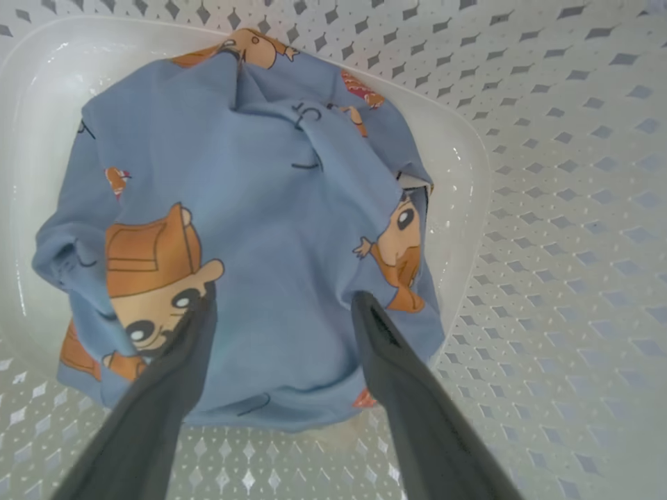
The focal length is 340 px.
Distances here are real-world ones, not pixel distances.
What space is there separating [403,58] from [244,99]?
69 mm

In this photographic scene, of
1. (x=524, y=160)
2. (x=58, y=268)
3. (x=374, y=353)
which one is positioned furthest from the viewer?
(x=524, y=160)

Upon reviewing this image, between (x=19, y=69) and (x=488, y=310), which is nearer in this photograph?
(x=19, y=69)

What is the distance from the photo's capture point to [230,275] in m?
0.108

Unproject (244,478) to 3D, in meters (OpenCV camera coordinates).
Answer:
(-0.041, 0.105, 0.153)

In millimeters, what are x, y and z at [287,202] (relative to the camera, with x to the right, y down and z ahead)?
(-15, -15, 105)

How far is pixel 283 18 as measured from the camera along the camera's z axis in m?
0.122

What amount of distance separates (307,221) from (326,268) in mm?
17

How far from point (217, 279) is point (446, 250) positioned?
0.445ft

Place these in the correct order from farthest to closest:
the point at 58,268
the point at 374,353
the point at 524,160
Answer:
the point at 524,160 → the point at 58,268 → the point at 374,353

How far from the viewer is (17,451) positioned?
12.5 cm

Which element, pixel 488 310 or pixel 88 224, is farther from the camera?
pixel 488 310

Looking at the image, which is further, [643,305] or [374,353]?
[643,305]

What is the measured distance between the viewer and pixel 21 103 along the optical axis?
5.16 inches

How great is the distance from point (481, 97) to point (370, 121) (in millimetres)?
48

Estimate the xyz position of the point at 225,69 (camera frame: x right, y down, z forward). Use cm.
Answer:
(-3.7, -6.3, 11.2)

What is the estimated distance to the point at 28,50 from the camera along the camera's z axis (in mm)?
120

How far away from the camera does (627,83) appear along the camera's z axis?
110 mm

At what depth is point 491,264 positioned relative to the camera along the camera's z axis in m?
0.185

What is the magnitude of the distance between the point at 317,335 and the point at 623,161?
124 millimetres

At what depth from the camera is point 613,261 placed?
0.446 ft

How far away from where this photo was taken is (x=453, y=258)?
0.198 meters

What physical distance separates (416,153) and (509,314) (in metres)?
0.091
